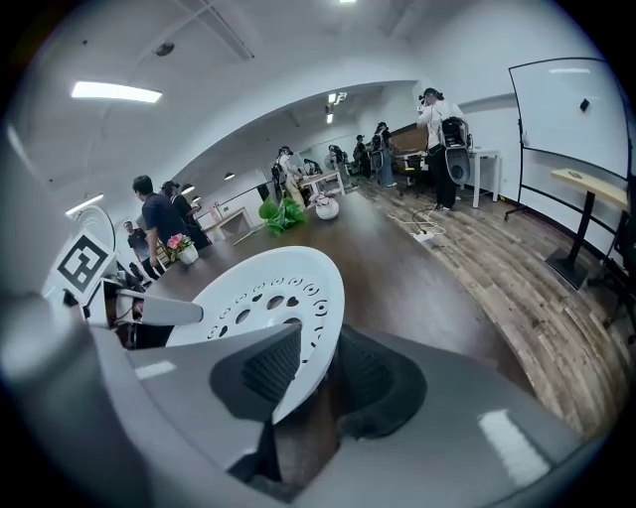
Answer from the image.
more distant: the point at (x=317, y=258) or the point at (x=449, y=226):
point at (x=449, y=226)
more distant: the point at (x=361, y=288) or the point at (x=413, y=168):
point at (x=413, y=168)
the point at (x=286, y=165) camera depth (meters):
2.5
